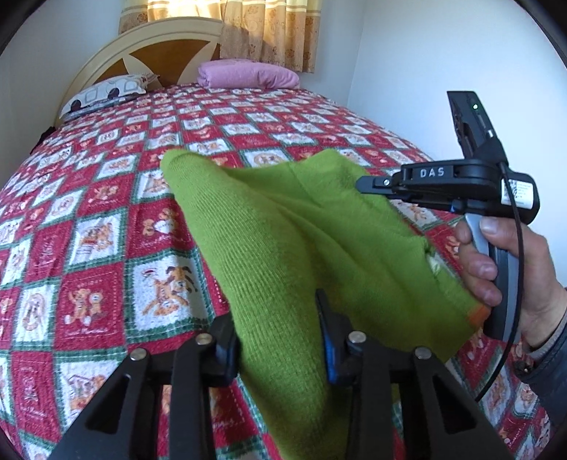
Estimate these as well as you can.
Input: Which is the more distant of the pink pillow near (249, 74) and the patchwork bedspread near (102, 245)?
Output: the pink pillow
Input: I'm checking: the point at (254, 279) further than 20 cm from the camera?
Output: no
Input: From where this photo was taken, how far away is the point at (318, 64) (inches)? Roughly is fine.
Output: 60 in
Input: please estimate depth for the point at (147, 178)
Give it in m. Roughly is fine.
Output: 0.30 m
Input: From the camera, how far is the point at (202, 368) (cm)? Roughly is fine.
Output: 6 cm
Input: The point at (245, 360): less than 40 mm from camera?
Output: no
